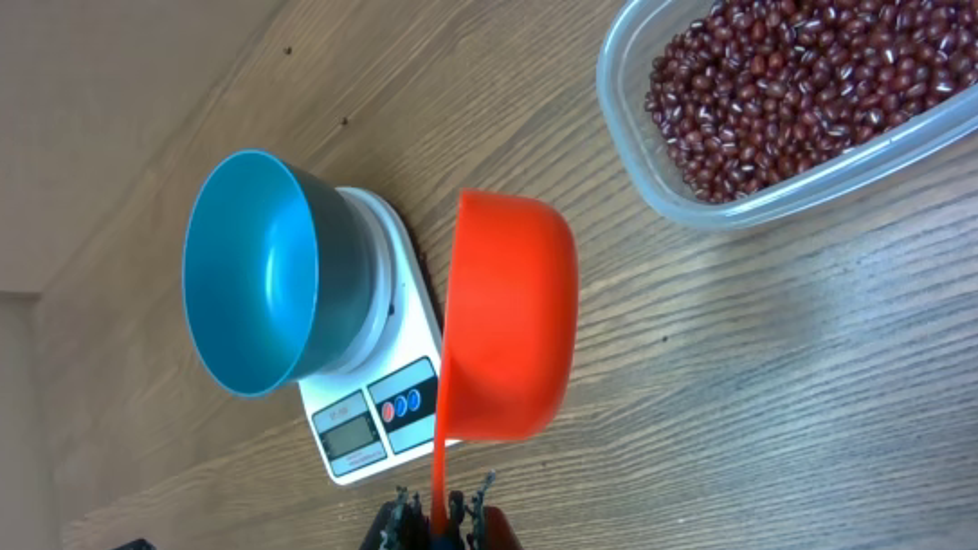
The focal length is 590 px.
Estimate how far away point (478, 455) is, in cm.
40.4
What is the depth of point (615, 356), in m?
0.341
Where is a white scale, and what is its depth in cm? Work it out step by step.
Position in the image: (368, 397)
Edge pixels: (358, 480), (389, 206)
Size in pixels = √((389 − 358)² + (480 − 206)²) = 276 px
Actual size ≈ 21.1 cm
Depth = focal length × actual size ÷ size in pixels = 590 × 21.1 ÷ 276 = 45.1 cm
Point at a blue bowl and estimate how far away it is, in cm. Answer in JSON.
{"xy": [276, 255], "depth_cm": 46.9}
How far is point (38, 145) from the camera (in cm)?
62.3
